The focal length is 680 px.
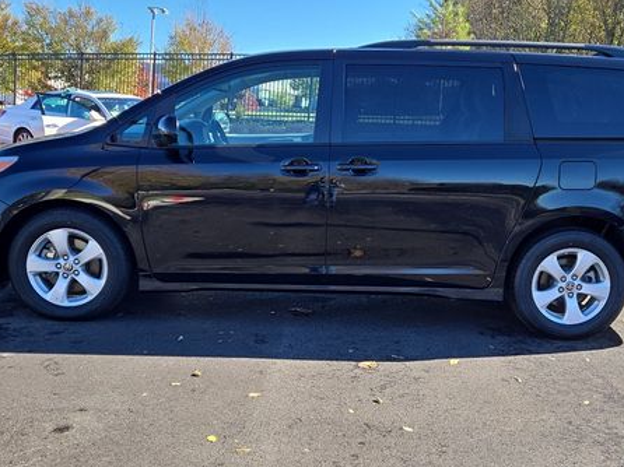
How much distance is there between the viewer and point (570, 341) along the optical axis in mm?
4606

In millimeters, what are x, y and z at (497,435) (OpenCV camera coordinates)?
(899, 980, 3249)

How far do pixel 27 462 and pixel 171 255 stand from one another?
1888 millimetres

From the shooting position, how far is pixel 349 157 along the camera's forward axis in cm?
445

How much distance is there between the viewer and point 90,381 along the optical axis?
379 centimetres

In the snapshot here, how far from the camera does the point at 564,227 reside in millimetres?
4557

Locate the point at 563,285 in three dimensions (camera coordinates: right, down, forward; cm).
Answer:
(170, 36, 455)

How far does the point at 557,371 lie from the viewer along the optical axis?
13.4ft

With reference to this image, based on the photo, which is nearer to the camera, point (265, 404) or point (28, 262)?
point (265, 404)

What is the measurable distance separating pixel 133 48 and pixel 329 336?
3081 centimetres

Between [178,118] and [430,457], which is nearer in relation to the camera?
[430,457]

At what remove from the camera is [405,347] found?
14.5 ft

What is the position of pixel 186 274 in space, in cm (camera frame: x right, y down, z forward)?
(-85, 28, 466)

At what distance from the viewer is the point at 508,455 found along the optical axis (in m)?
3.06

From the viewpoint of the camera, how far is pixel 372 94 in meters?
4.54

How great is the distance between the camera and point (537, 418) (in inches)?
135

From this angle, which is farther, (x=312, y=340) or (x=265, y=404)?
(x=312, y=340)

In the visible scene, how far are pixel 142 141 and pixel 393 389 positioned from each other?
7.68 feet

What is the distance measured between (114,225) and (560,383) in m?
3.04

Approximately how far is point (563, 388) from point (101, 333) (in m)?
2.93

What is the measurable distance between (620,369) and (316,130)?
2453 millimetres
